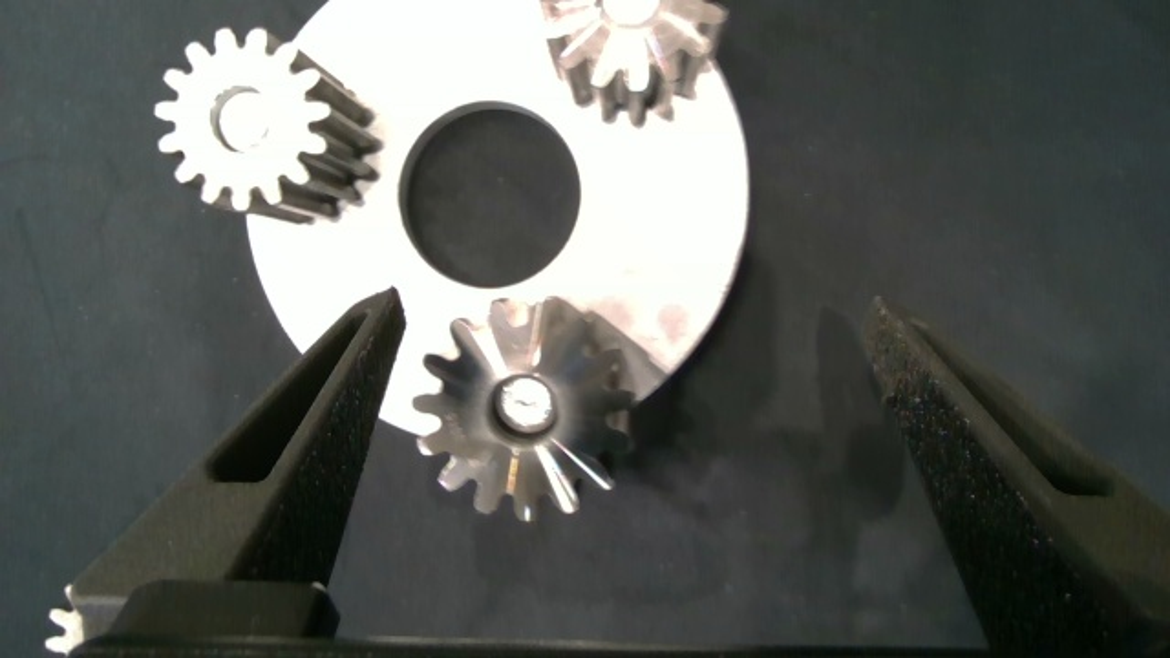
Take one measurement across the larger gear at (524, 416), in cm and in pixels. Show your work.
True size ≈ 4.9 cm
Endpoints: (520, 305), (528, 520)
Size in pixels = sqrt((528 - 520)^2 + (520 - 305)^2) = 215 px
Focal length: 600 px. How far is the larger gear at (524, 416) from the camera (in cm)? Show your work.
Depth = focal length * true size / size in pixels = 600 * 4.9 / 215 = 13.7 cm
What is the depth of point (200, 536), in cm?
6.8
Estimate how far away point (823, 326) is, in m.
0.165
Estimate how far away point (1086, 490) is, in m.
0.080
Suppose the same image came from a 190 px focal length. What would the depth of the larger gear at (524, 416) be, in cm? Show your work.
Depth = focal length * true size / size in pixels = 190 * 4.9 / 215 = 4.3 cm
